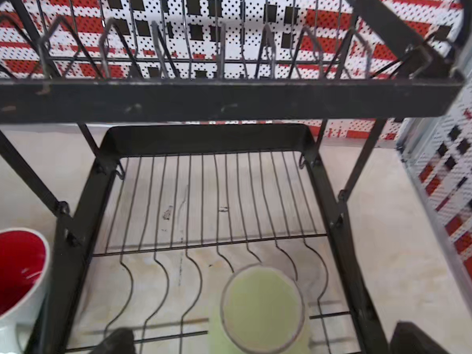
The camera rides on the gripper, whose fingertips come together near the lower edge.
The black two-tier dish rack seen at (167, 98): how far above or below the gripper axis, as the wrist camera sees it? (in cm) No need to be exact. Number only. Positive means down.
-7
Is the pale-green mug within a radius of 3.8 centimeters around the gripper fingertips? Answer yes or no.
no
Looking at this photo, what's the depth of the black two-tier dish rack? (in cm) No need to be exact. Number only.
12
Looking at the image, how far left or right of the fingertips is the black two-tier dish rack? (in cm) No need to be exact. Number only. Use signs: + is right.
-4
